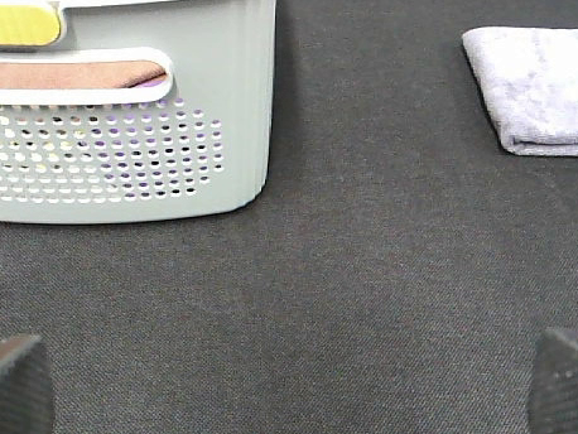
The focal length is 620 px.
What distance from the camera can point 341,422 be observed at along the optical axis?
0.35 m

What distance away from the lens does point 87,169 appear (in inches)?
15.23

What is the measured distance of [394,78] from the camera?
0.55 m

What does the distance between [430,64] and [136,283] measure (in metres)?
0.33

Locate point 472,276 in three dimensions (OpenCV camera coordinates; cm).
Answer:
(12.3, 4.0, 41.8)

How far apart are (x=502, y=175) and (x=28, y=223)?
35.0 cm

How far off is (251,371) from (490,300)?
0.16m

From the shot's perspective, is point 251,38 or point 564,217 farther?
point 564,217

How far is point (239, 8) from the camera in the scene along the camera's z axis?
1.013 ft

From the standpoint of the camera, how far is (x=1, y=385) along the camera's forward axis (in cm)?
9.3

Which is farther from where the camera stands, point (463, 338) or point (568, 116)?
point (568, 116)

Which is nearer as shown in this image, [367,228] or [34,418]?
[34,418]

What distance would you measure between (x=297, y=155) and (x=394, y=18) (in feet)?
0.71

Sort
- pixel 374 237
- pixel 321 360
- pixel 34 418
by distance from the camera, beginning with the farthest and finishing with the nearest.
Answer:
pixel 374 237, pixel 321 360, pixel 34 418

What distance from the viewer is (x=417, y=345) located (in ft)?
1.27

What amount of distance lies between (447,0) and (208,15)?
1.315 ft

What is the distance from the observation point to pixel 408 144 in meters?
0.50

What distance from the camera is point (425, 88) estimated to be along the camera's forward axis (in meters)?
0.54

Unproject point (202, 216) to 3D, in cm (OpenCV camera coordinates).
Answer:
(-6.2, 0.0, 44.3)

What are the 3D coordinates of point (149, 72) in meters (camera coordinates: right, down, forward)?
(-0.084, -0.087, 0.377)

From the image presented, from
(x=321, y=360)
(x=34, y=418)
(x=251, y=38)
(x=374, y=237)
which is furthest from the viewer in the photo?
(x=374, y=237)

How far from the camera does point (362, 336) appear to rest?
1.274ft

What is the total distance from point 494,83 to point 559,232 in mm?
142
